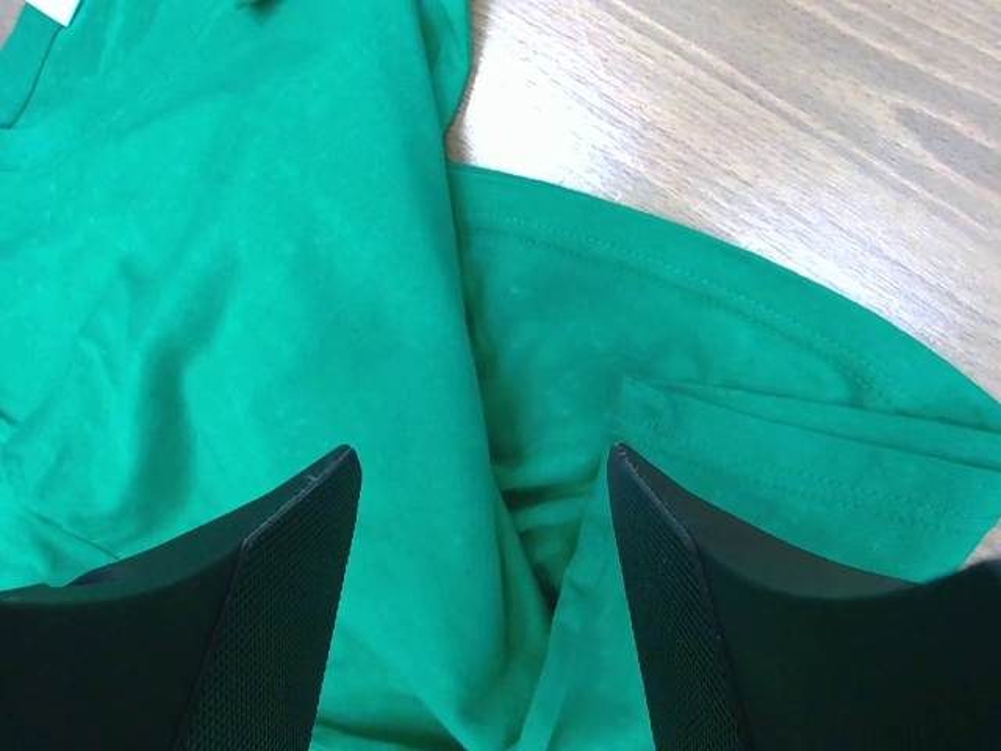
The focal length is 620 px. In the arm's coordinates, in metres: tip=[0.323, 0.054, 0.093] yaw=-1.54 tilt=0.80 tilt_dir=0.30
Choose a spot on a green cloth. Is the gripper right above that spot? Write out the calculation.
Green cloth: pixel (255, 277)
Going straight down, the gripper lands at: (543, 410)
Error right in the picture: about -0.097 m
Error up in the picture: about 0.048 m
Picture right, in the arm's axes = (cos(yaw), sin(yaw)) = (cos(-1.54), sin(-1.54)) = (0.031, -1.000)
Picture up, in the arm's axes = (-sin(yaw), cos(yaw)) = (1.000, 0.031)
Move = error right * picture right + error up * picture up = -0.097 * (0.031, -1.000) + 0.048 * (1.000, 0.031) = (0.045, 0.098) m
Target = tip + move = (0.323, 0.054) + (0.045, 0.098) = (0.368, 0.152) m
Length of the move = sqrt(0.045^2 + 0.098^2) = 0.108 m
Lined up (within 0.02 m)? 0.108 >= 0.02, so no
